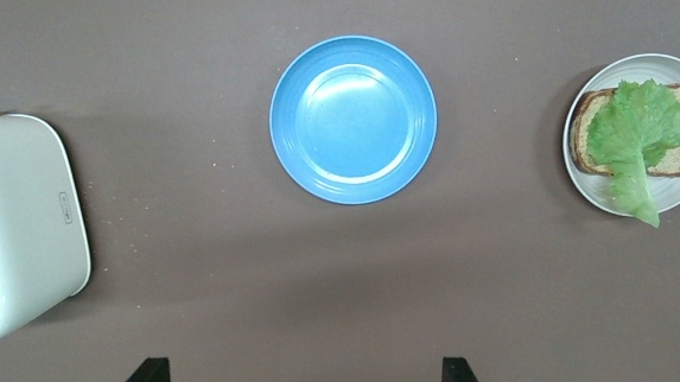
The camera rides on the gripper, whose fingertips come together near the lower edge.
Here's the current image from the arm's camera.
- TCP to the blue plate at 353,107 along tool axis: 41.0 centimeters
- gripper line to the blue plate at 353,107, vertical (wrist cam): 13.0 centimeters up
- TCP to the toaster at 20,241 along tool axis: 28.8 centimeters
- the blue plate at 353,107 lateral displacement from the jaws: 2.9 centimeters to the right
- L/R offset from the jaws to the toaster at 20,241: 30.5 centimeters to the left
